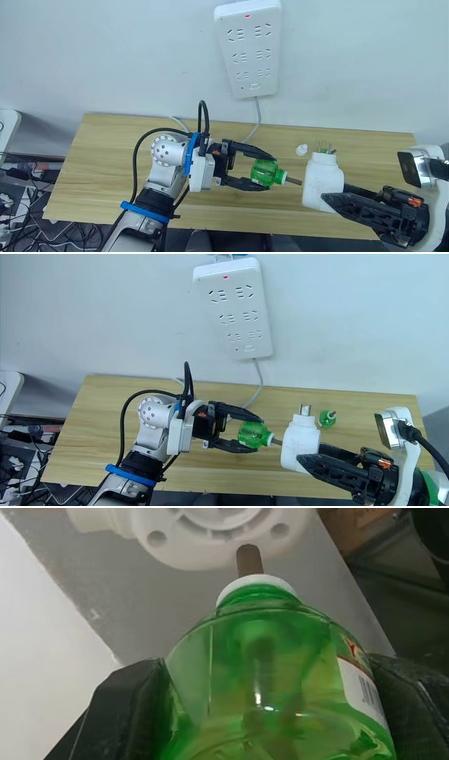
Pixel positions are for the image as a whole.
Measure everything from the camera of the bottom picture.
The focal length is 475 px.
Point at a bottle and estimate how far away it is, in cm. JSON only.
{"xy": [273, 720], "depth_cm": 7.2}
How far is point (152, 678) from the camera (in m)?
0.083
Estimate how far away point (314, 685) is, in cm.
7.5
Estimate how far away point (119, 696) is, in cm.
7.6
